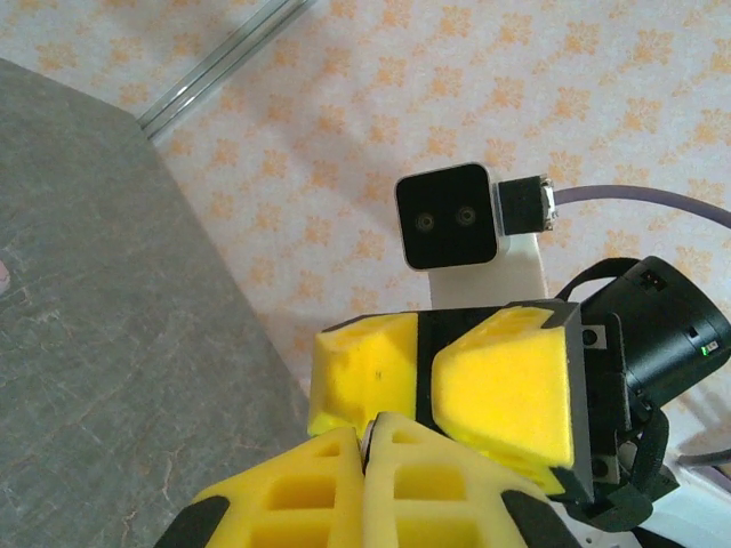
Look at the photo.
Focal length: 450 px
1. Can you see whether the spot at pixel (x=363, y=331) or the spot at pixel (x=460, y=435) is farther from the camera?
the spot at pixel (x=363, y=331)
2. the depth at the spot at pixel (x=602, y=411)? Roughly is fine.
0.16 m
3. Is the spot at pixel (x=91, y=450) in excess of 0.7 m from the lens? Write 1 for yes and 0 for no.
0
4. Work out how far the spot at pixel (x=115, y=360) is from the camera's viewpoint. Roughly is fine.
0.44 m
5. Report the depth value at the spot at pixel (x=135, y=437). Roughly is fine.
0.41 m
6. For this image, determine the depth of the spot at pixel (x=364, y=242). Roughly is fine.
0.74 m
